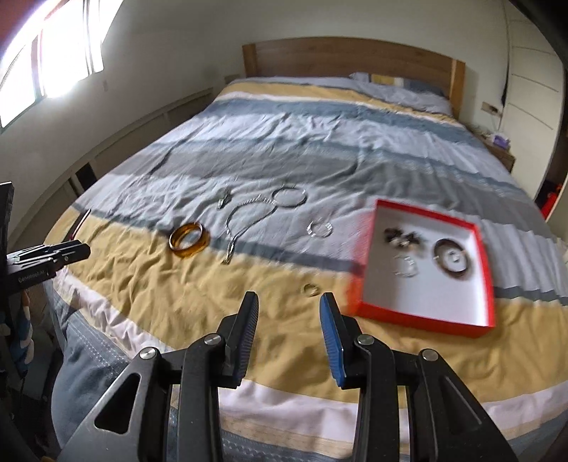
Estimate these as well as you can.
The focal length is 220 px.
measured depth of pixel (334, 388) = 0.201 meters
estimated depth of pixel (426, 193) = 0.411 meters
distance from pixel (114, 156) to pixel (375, 197) = 1.605 meters
farther item, pixel (278, 265) vs pixel (296, 93) = Pixel (296, 93)
